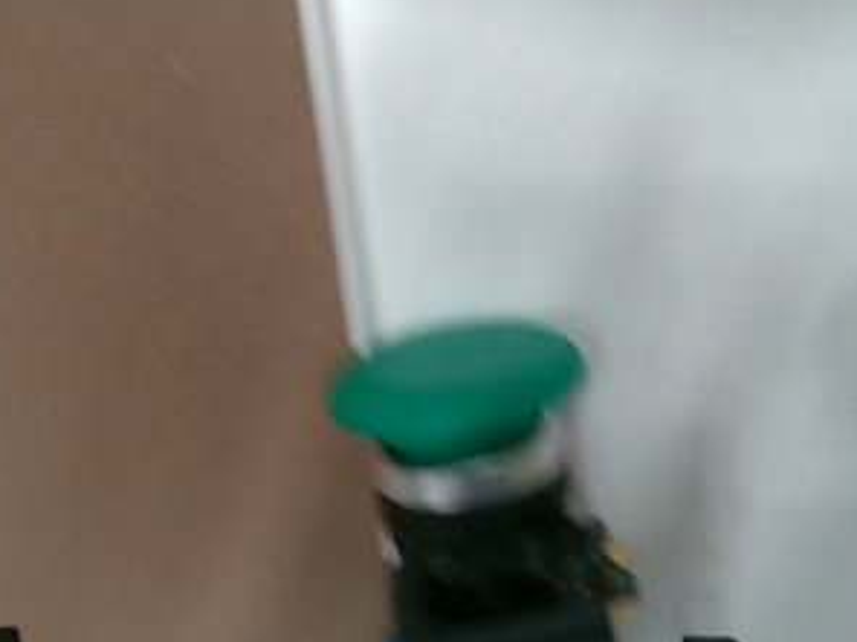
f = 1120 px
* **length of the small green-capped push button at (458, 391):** 4.6 cm.
